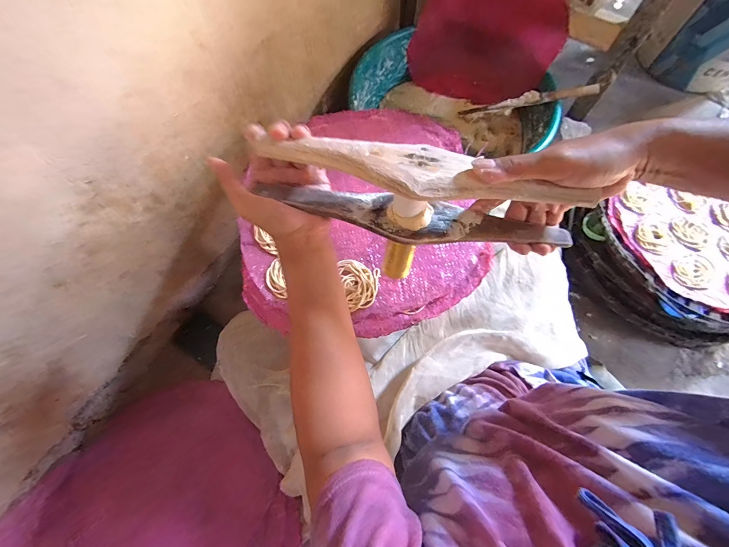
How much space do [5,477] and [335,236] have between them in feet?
2.191

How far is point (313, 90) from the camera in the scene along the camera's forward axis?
0.682 metres

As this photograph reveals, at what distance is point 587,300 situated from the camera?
0.694m

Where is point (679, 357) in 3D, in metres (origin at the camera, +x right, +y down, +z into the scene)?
(0.651, 0.174, 0.666)

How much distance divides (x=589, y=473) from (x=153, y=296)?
25.97 inches

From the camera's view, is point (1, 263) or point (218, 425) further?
point (218, 425)

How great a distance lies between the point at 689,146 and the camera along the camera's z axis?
0.783 feet

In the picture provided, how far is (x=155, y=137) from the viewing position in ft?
1.454

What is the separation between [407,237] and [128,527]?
28.36 inches

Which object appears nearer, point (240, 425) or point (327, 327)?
point (327, 327)

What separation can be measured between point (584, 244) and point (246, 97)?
2.282ft

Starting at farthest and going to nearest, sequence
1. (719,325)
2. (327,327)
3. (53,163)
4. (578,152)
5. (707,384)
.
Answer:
1. (707,384)
2. (719,325)
3. (53,163)
4. (327,327)
5. (578,152)

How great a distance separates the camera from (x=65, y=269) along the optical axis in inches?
16.85

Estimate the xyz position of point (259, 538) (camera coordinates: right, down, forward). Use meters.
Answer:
(-0.182, 0.460, 0.560)

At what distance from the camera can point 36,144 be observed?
339mm

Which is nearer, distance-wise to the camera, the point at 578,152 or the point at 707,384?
the point at 578,152

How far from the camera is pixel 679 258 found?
23.05 inches

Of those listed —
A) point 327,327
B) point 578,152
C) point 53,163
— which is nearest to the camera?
point 578,152

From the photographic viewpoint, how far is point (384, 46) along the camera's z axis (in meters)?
0.765

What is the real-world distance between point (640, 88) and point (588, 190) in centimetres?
116.3

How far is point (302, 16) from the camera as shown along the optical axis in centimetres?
56.5

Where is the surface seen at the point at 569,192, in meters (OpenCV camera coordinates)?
(0.169, -0.067, 0.266)

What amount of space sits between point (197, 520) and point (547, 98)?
107.1cm
